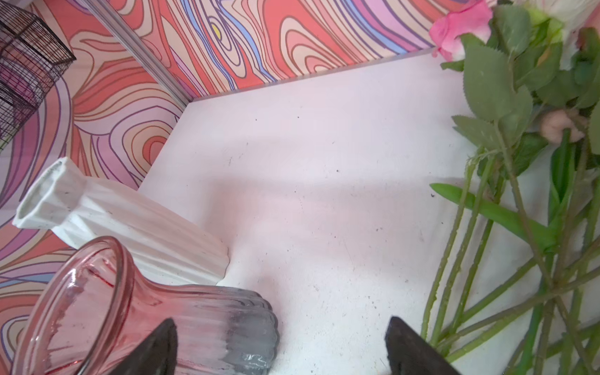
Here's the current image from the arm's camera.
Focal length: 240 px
<question>Find the depth of the point at column 266, row 218.</question>
<answer>385 millimetres</answer>
<question>How far away does the point at column 341, row 171 sit from the point where this was shot?</question>
<answer>371 millimetres</answer>
<question>From this vantage point, how far off is the point at column 124, row 46?</question>
<answer>617 millimetres</answer>
